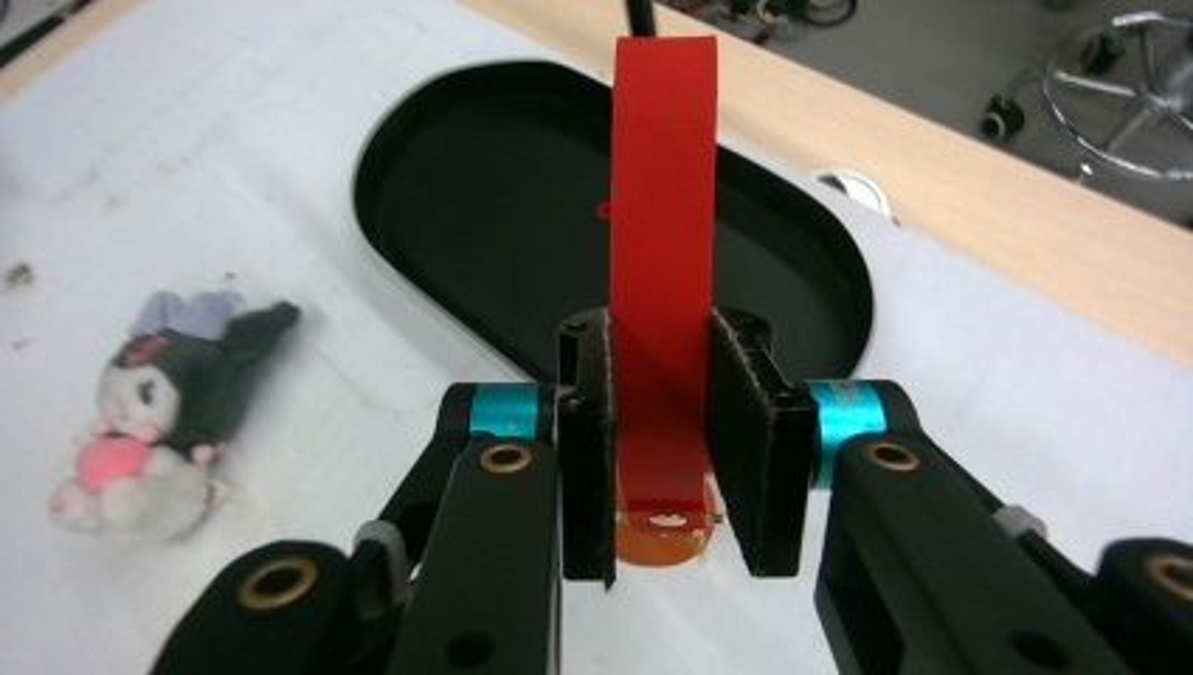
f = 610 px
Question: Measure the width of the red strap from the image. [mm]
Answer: 16 millimeters

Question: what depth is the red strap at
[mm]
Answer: 93 millimeters

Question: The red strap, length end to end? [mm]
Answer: 88 millimeters

